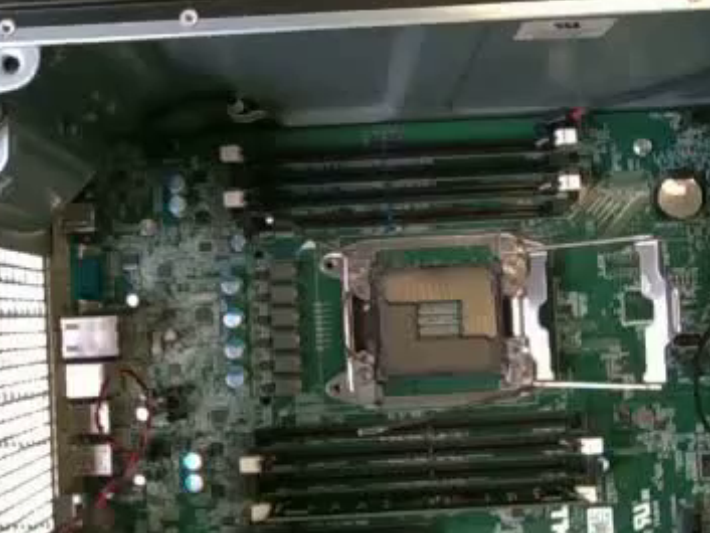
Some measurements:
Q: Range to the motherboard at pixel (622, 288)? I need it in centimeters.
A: 36.0 centimeters
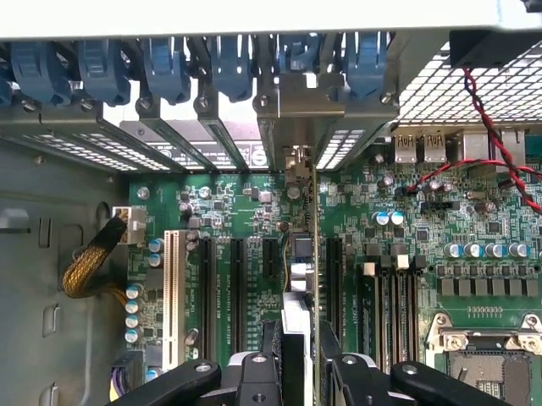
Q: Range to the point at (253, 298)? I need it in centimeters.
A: 21.7 centimeters
